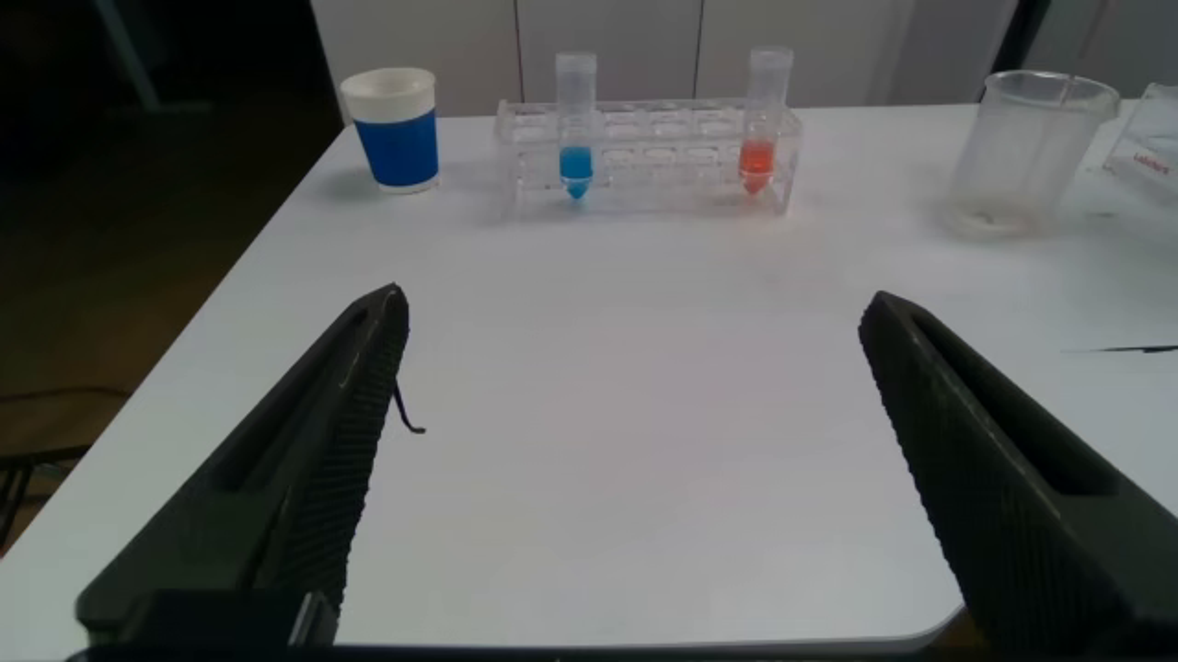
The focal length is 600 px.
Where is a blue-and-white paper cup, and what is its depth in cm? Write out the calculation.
Pixel: (387, 92)
Edges: (387, 68), (391, 191)
Size in pixels = √((391 - 387)² + (191 - 68)²) = 123 px
Actual size ≈ 10.8 cm
Depth = focal length × actual size / size in pixels = 600 × 10.8 / 123 = 52.7 cm
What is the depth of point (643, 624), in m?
0.241
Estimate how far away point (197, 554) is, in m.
0.062
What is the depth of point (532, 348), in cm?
36.9
